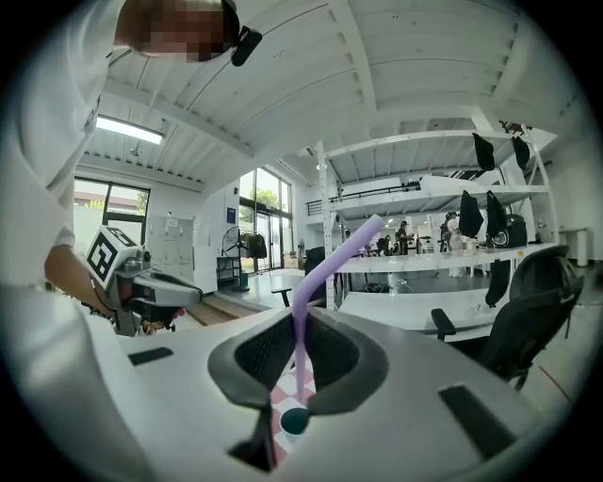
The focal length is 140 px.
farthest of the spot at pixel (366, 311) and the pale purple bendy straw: The spot at pixel (366, 311).
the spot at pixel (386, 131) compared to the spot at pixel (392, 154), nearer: The spot at pixel (392, 154).
